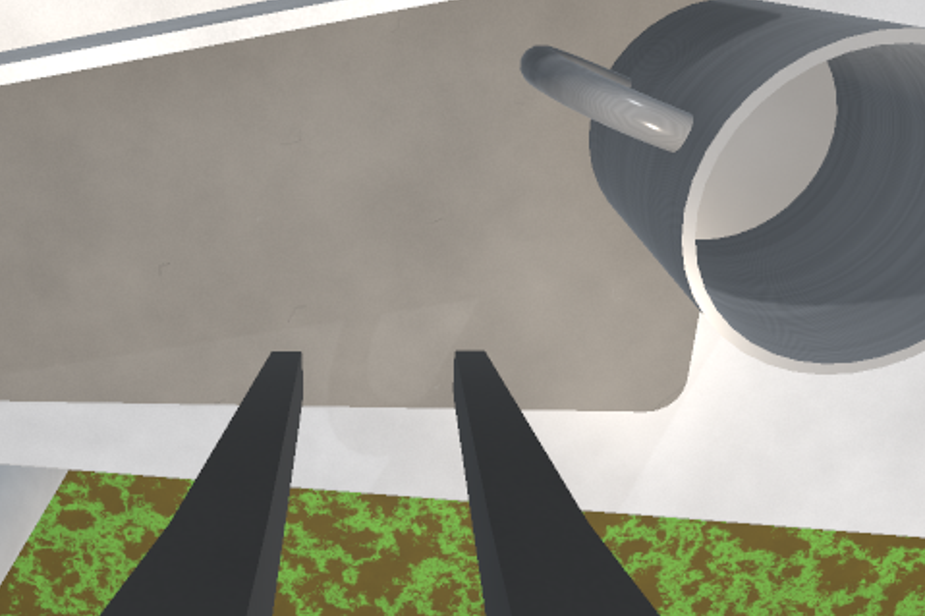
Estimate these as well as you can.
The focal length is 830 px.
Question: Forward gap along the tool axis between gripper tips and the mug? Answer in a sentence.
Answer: Moving straight along its axis, the tool tip reaches the level of the mug after 15 centimeters.

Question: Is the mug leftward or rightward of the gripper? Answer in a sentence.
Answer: To bring the tool in line with the mug, nudge it right.

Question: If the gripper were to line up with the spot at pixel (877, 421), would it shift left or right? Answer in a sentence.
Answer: Measured against the claw, the spot at pixel (877, 421) lies right.

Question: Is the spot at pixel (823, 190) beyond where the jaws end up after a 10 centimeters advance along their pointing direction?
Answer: Yes

